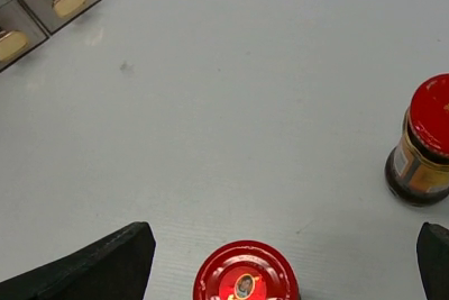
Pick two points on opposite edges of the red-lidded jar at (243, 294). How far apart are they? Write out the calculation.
Physical size ≈ 6.5 cm
Opposite edges: (193, 294), (299, 294)
Apparent size = 299 - 193 = 106 px
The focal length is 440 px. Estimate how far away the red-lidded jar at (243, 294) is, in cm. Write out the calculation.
Depth = focal length × physical size / apparent size = 440 × 6.5 / 106 = 27.0 cm
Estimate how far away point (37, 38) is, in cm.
50.7
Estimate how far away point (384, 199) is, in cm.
42.6
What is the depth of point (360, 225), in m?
0.42
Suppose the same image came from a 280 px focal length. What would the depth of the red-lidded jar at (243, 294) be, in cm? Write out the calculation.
Depth = focal length × physical size / apparent size = 280 × 6.5 / 106 = 17.2 cm
